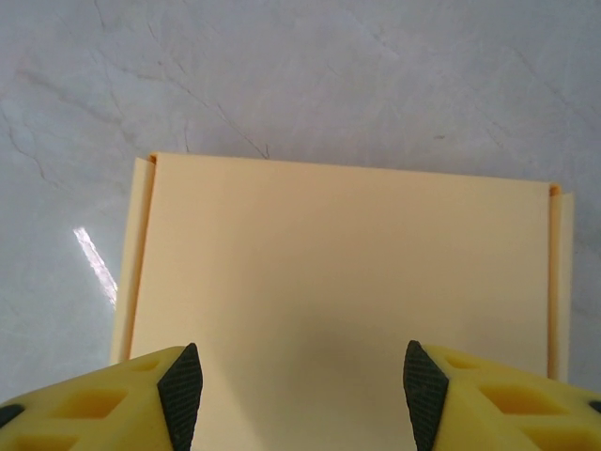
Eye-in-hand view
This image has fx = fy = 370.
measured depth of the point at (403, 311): 4.9 inches.
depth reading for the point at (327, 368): 4.9 inches.
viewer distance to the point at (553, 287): 4.8 inches.
